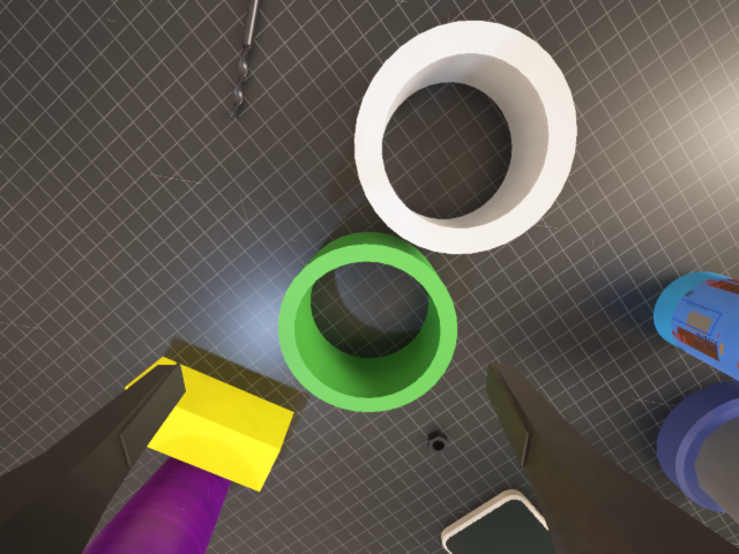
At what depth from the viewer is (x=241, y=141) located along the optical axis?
0.717 ft

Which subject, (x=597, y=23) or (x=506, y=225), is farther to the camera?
(x=597, y=23)

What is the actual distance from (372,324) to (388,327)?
0.011m

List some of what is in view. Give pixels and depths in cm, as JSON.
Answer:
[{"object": "cup", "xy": [166, 514], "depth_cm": 21.1}, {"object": "block", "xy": [222, 429], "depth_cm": 22.2}, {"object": "nut", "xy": [438, 447], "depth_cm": 26.2}]

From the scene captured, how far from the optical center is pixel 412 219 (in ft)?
0.591

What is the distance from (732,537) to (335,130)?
0.408 meters

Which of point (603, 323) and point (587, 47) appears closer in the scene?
point (587, 47)

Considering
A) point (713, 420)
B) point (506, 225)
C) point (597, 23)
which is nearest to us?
point (506, 225)

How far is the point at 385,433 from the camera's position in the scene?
0.264m

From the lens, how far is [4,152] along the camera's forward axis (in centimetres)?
22.3

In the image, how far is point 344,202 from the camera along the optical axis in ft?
0.741

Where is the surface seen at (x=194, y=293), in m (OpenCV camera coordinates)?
(-0.113, 0.011, 0.242)

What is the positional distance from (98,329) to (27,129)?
0.415 ft

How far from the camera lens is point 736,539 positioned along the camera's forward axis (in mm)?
280

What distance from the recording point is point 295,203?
0.744ft

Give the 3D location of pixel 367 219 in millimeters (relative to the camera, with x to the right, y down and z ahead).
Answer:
(-1, -35, 228)

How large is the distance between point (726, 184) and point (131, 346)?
38.4cm

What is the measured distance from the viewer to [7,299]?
0.246 metres
